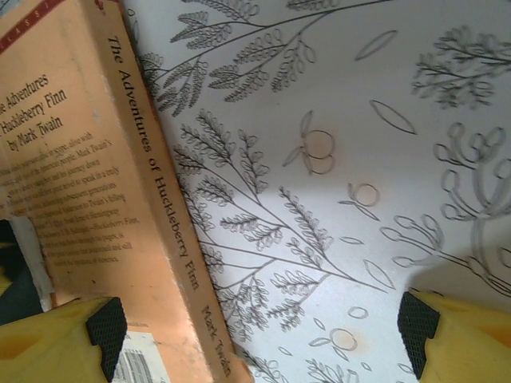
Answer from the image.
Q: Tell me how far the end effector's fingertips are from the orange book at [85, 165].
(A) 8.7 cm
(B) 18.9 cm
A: A
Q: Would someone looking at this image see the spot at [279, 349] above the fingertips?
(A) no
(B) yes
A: A
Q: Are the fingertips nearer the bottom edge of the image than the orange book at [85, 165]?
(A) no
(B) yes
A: B
